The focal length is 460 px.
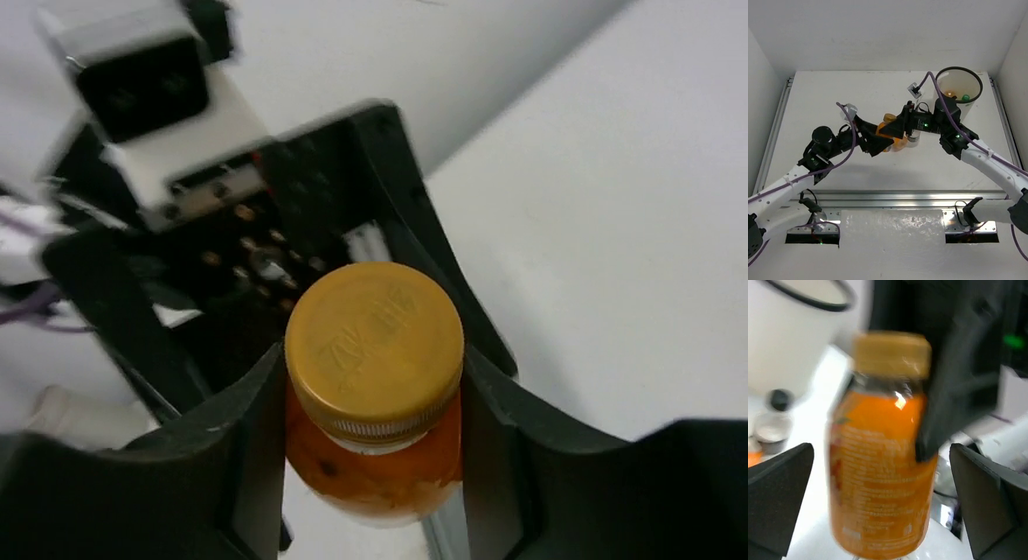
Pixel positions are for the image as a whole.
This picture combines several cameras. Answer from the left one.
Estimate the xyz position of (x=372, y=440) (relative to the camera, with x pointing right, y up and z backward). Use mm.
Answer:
(-2, -38, -110)

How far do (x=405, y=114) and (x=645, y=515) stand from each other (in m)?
0.78

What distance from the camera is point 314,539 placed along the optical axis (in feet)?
1.70

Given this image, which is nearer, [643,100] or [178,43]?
[178,43]

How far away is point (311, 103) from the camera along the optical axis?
0.72 m

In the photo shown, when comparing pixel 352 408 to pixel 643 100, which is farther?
pixel 643 100

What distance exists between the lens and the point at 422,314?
114mm

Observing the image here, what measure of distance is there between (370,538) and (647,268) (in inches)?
15.26

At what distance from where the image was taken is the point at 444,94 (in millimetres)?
759

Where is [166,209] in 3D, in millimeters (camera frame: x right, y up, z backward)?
(-83, 29, -179)

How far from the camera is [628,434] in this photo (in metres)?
0.38

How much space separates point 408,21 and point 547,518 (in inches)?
29.30

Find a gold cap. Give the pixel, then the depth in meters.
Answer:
[374,344], 0.110 meters

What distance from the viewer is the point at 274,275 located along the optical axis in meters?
0.20

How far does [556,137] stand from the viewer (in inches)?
23.02

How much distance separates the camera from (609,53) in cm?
59.8

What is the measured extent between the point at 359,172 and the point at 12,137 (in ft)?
2.13

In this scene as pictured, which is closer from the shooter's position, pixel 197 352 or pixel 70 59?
pixel 70 59
